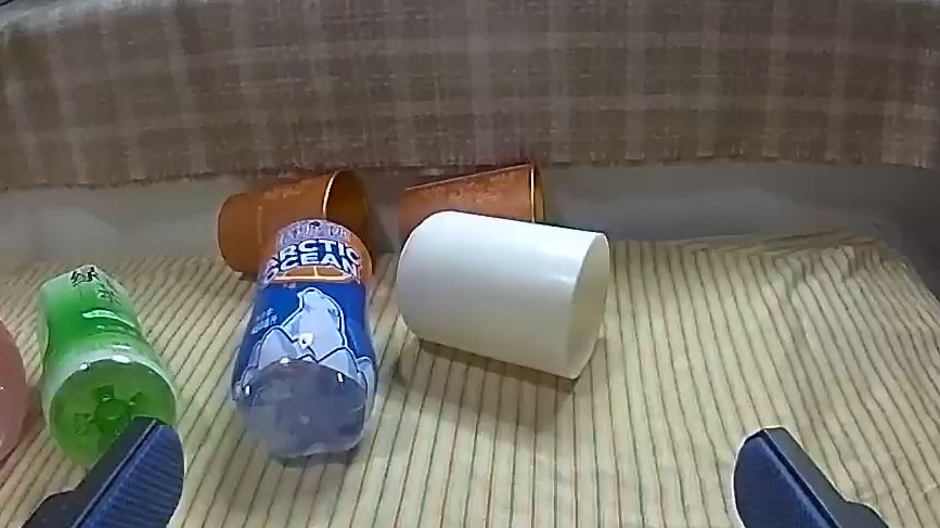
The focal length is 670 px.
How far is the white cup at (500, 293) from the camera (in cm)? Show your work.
Physical span: about 7.0 cm
Edge pixels: (489, 357), (513, 220)
Span in the image = sqrt((513 - 489)^2 + (357 - 220)^2) = 139 px
Depth = focal length * physical span / span in the image = 670 * 7.0 / 139 = 33.7 cm
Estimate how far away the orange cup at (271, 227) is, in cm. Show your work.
Physical span: about 10.1 cm
Edge pixels: (218, 240), (368, 205)
Span in the image = sqrt((368 - 218)^2 + (240 - 205)^2) = 154 px
Depth = focal length * physical span / span in the image = 670 * 10.1 / 154 = 43.9 cm
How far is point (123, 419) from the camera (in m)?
0.273
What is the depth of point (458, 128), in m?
0.419
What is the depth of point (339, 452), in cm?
29.8
